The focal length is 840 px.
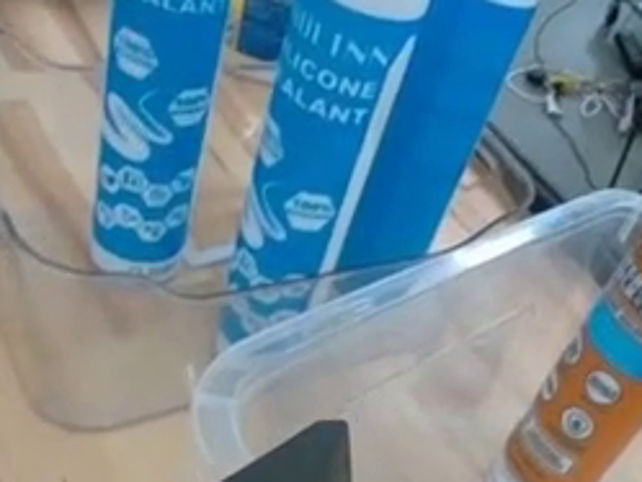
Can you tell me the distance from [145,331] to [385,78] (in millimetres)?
142

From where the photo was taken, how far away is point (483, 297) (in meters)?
0.315

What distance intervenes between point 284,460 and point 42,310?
27.7 centimetres

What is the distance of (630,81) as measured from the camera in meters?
2.893

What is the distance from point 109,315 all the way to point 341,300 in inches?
4.84

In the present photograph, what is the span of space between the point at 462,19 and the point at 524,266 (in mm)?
107

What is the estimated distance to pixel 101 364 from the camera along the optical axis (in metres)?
0.369

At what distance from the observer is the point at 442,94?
37.3 centimetres

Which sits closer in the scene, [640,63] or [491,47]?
[491,47]

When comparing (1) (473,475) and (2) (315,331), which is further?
(1) (473,475)

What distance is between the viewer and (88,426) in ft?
1.266

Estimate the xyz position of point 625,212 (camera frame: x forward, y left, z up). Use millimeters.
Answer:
(363, -137, 13)

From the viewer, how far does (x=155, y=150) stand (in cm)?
40.3

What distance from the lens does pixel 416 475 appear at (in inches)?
15.93

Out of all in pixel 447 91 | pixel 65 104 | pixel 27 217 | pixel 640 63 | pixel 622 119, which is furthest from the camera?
pixel 640 63

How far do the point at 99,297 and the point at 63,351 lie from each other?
0.152 feet

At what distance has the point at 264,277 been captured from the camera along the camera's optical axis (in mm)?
387

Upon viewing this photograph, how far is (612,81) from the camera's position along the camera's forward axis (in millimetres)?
2853

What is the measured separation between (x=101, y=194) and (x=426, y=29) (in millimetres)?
176

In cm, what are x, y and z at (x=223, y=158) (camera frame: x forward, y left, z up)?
(56.3, 5.9, 5.2)

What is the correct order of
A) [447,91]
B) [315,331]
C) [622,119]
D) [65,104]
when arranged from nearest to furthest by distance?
[315,331] < [447,91] < [65,104] < [622,119]

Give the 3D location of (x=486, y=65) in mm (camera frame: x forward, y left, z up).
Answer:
(363, -72, 76)

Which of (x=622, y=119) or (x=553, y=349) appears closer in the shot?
(x=553, y=349)
